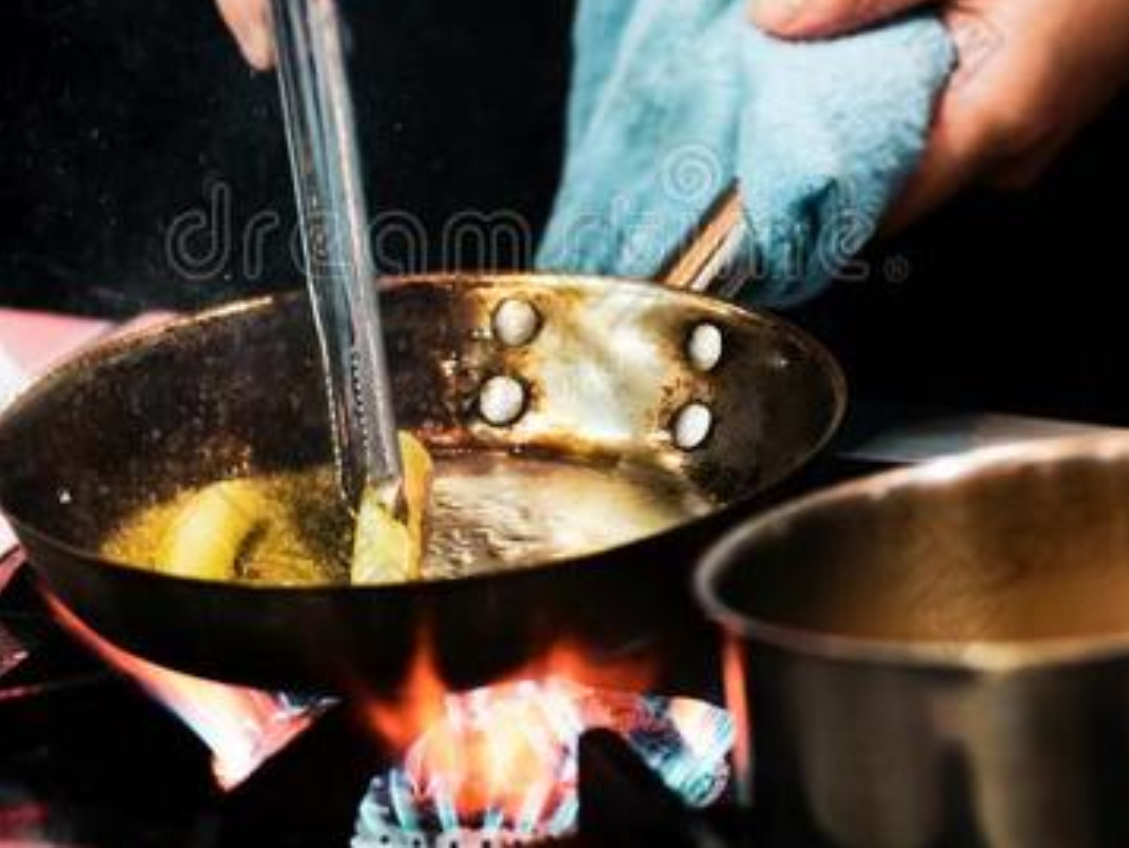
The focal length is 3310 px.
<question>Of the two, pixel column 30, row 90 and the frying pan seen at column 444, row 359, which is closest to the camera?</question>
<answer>the frying pan seen at column 444, row 359</answer>
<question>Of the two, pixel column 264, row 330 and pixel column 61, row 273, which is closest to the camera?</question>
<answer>pixel column 264, row 330</answer>
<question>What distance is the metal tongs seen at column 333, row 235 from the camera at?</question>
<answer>~96.2 cm</answer>
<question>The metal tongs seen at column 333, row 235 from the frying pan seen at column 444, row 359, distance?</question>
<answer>~9.6 cm</answer>
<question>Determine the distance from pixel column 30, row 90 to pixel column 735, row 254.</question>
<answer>~37.2 cm</answer>
